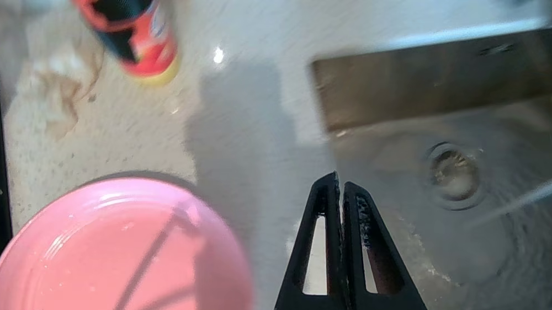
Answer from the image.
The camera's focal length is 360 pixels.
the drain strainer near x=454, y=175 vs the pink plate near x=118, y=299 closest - the pink plate
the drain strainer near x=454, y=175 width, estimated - 9.0 cm
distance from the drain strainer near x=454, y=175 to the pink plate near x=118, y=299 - 52.7 cm
